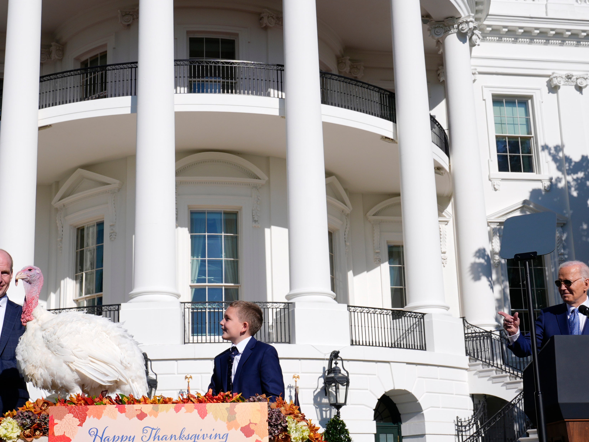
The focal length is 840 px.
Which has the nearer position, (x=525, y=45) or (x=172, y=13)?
(x=172, y=13)

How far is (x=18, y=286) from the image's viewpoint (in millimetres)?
14815

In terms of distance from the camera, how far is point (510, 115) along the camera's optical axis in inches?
899

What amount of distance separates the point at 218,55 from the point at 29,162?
18.6 ft

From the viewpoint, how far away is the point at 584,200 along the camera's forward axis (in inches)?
873

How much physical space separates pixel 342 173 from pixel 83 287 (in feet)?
21.6

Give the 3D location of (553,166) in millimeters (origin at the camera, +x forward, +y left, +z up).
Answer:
(22286, -6760, 1409)

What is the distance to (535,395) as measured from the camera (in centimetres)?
546

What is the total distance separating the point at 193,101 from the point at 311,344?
5418 millimetres

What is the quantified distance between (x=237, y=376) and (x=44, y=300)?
14.9 meters

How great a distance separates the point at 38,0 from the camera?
54.7 feet

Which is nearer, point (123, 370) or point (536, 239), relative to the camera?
point (123, 370)

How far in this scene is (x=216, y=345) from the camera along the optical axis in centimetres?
1439

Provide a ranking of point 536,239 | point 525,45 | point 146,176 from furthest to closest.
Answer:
1. point 525,45
2. point 146,176
3. point 536,239

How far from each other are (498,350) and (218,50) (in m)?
9.18

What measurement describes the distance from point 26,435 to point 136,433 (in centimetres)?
52

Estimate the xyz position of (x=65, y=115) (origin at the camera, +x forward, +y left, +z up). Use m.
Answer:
(16.89, 4.61, 2.12)

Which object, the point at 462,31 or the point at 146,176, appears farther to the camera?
the point at 462,31

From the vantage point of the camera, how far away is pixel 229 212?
18.5 meters

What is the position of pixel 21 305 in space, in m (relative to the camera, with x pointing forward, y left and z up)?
(6.67, 2.18, -0.67)

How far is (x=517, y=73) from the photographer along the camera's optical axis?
22.9 metres

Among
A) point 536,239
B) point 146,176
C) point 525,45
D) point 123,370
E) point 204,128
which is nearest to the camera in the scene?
point 123,370

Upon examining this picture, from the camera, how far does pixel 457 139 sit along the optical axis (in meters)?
19.6
